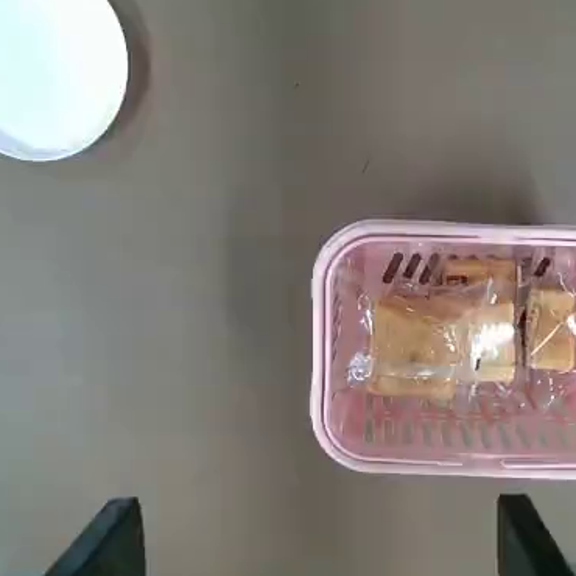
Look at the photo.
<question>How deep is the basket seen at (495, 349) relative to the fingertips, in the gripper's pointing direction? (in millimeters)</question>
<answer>342 millimeters</answer>
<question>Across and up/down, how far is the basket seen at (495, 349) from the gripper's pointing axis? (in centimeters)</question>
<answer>12.1 centimeters to the right and 3.6 centimeters down</answer>
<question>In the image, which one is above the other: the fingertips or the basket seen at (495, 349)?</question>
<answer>the basket seen at (495, 349)</answer>
